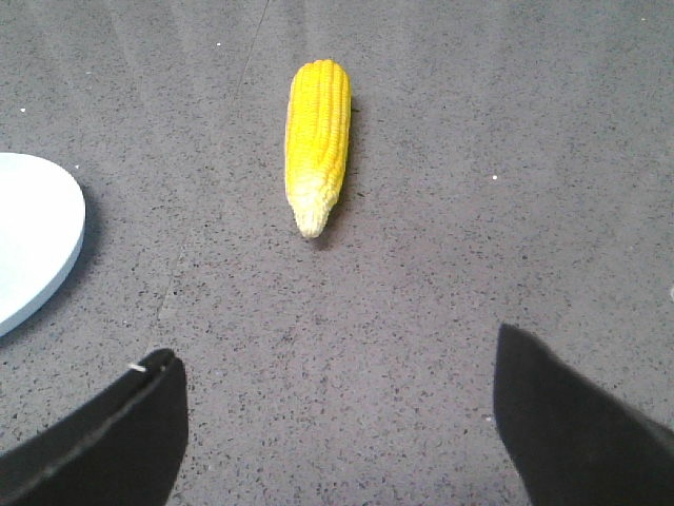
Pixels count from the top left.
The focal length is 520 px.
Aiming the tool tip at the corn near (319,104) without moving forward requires 16 millimetres to the left and 29 millimetres up.
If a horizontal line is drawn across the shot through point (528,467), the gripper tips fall above it.
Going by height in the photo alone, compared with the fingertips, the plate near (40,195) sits higher.
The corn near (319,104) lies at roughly 398 millimetres from the camera.
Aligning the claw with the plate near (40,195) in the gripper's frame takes 225 millimetres to the left and 35 millimetres down.
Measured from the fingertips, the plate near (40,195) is 361 millimetres away.
